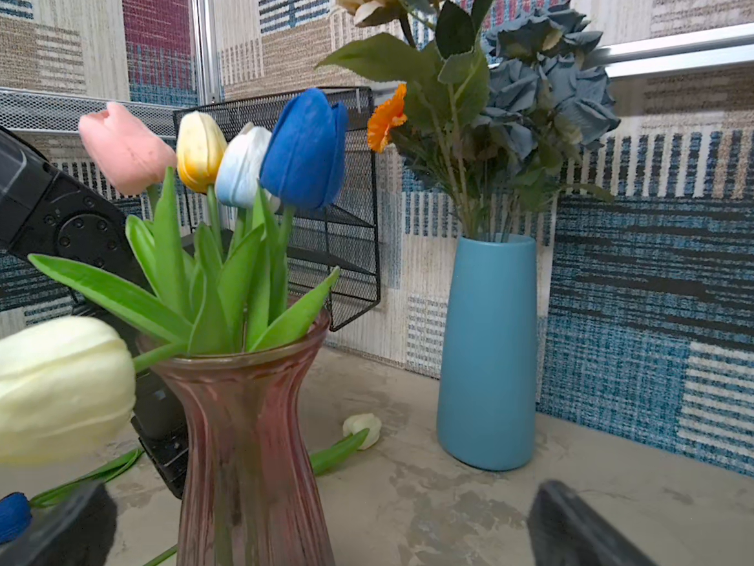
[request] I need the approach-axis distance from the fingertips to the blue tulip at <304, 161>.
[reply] Approx. 11.4 cm.
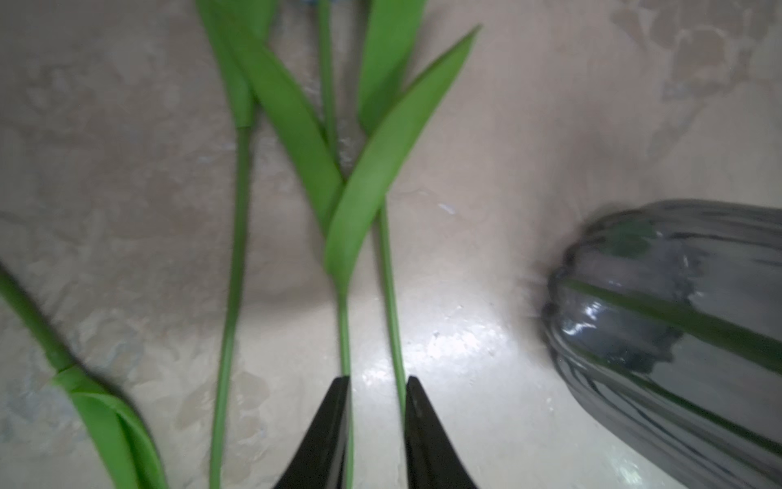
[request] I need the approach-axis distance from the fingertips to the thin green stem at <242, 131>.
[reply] Approx. 6.7 cm.
